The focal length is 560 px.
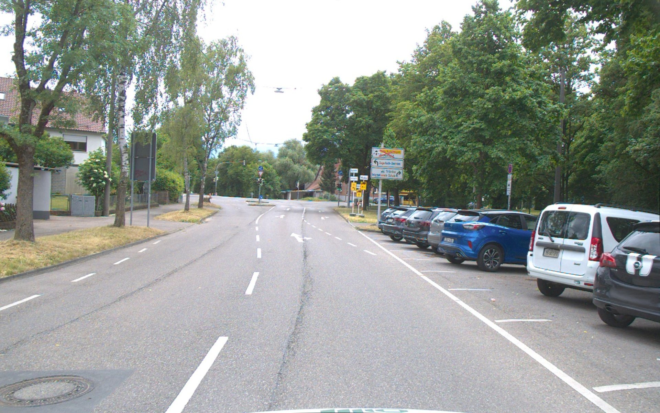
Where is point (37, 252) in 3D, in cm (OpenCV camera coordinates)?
(-732, 115, 1362)

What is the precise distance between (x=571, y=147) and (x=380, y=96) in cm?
2617

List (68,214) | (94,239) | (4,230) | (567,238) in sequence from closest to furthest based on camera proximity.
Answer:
(567,238) < (94,239) < (4,230) < (68,214)

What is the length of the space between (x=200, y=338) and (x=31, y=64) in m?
12.9

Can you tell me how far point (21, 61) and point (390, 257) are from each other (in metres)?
10.7

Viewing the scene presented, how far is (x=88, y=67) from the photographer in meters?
14.6

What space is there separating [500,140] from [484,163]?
4.38ft

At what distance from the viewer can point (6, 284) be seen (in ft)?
35.5

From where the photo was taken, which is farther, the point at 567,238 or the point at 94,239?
the point at 94,239

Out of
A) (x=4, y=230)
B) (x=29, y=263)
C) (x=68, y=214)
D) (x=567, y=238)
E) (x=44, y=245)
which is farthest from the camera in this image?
(x=68, y=214)

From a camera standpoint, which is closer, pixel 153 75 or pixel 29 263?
pixel 29 263

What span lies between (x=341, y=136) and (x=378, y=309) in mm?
47159

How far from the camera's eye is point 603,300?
7398 mm

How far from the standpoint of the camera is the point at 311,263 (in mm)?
13943

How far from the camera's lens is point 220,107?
4345cm

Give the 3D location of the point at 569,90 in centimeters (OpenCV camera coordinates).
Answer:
(1517, -696, 3606)

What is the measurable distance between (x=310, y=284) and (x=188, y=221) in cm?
2367

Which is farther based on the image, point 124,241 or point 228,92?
point 228,92

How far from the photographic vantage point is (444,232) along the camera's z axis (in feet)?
48.5

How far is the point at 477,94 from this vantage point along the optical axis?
27.3 m

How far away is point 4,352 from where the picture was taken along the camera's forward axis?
19.2ft

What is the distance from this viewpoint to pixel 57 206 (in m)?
33.3

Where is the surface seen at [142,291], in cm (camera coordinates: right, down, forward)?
(-340, 149, 981)
